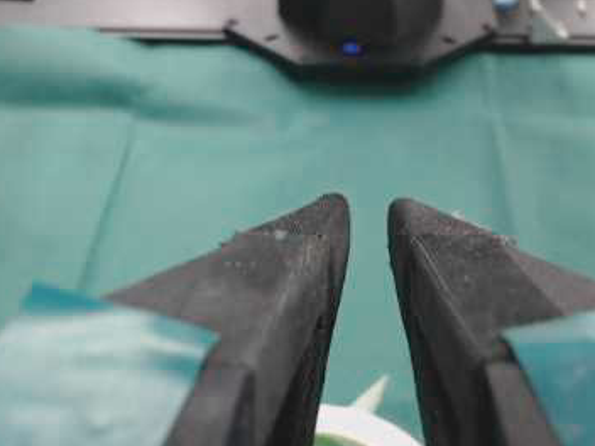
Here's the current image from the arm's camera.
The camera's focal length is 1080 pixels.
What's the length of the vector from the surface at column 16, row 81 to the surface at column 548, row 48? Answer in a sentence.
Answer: That's roughly 380 mm.
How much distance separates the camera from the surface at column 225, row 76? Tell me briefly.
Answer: Maybe 744 mm.
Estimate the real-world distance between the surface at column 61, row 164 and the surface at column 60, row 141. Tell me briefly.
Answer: Around 29 mm, point to point.
